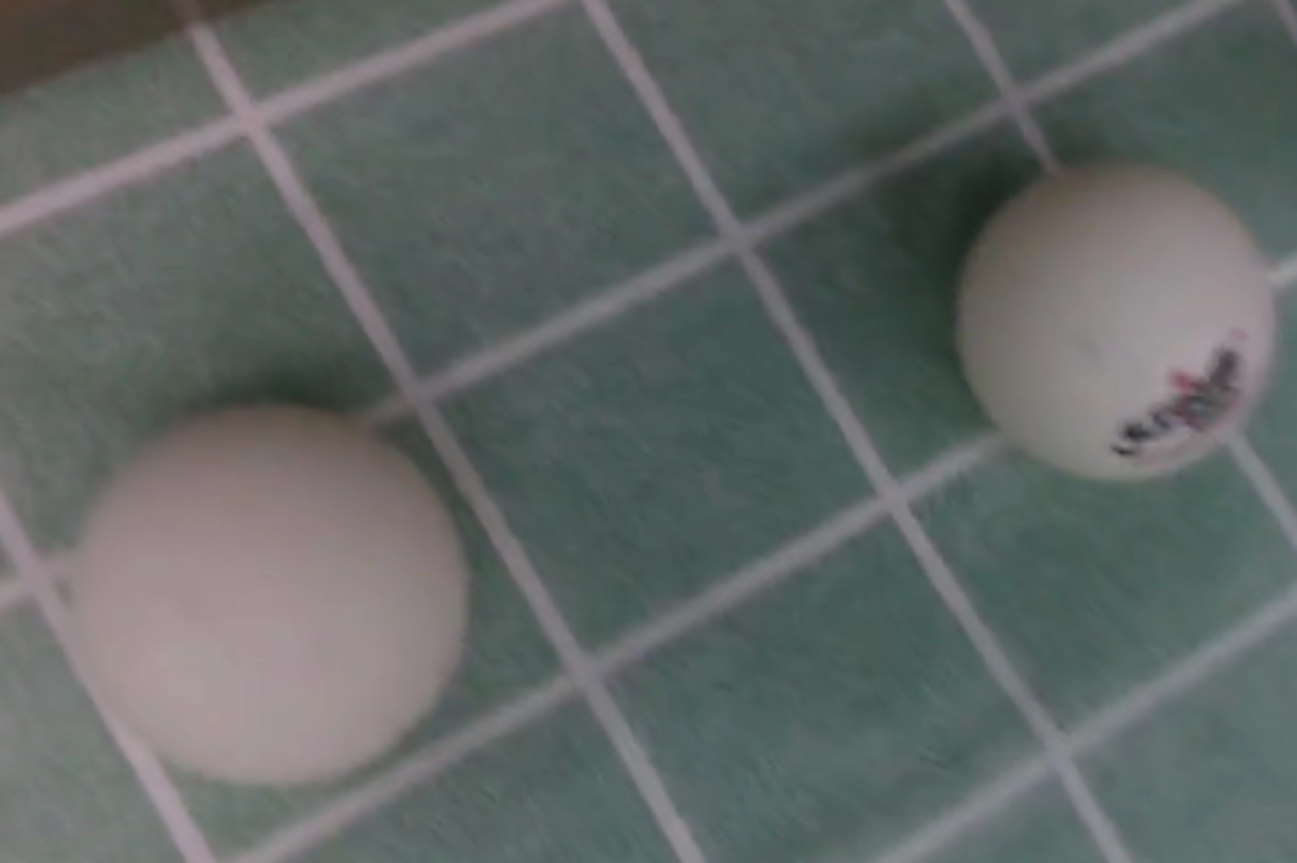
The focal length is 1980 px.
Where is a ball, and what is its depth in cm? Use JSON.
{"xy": [269, 577], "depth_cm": 20.5}
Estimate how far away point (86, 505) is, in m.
0.23
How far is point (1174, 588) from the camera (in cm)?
27.3
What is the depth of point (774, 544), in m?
0.26
